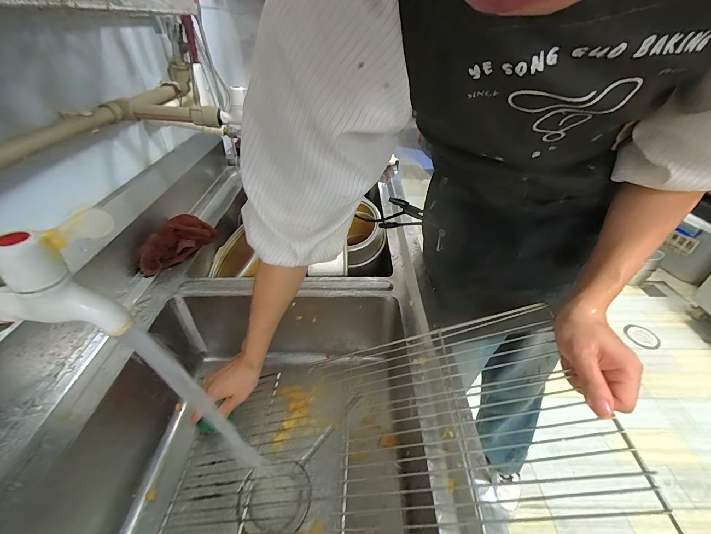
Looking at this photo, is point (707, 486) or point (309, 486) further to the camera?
point (707, 486)

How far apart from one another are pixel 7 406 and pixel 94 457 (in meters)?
0.115

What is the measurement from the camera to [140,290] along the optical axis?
564 mm

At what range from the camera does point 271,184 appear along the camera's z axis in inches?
13.37

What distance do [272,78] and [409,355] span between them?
0.382 metres

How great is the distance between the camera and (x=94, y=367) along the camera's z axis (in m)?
0.442

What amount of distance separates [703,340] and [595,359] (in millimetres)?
1731

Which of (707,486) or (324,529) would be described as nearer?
(324,529)

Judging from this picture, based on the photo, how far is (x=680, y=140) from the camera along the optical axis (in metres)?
0.299

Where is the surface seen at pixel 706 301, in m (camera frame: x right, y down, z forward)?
(1.590, 0.155, 1.409)

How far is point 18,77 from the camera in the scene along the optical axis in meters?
0.451

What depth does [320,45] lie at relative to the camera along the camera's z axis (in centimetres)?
20.6

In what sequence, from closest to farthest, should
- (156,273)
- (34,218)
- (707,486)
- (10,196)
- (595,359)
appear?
(595,359) < (10,196) < (34,218) < (156,273) < (707,486)

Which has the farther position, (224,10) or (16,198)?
(224,10)

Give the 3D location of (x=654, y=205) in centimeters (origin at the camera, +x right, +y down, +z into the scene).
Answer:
(33.9, -6.9, 35.2)

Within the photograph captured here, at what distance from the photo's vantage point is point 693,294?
151.6cm

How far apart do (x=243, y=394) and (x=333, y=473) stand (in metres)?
0.199

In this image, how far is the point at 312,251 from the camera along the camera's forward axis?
38.1 centimetres

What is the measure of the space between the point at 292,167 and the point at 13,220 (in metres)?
0.420

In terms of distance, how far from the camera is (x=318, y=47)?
207mm

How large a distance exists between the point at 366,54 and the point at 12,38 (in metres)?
0.532

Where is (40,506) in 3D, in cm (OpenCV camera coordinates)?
(-34.2, 26.0, 33.8)

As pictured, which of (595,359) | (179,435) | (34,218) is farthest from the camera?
(179,435)
